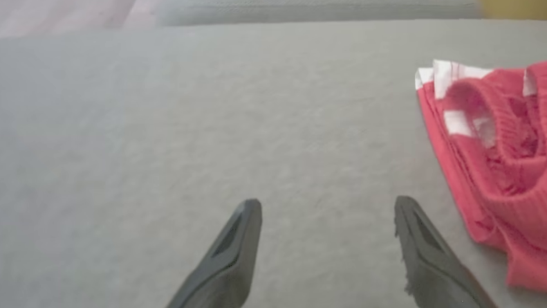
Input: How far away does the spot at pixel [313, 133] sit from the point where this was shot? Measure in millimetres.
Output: 202 millimetres.
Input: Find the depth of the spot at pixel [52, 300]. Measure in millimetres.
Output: 139 millimetres.
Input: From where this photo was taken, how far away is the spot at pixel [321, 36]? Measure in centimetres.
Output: 31.4 centimetres.
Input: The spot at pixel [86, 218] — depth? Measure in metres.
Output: 0.167 metres.
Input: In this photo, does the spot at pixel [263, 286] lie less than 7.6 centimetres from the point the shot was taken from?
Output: No.
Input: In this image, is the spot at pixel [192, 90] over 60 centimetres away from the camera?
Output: No.
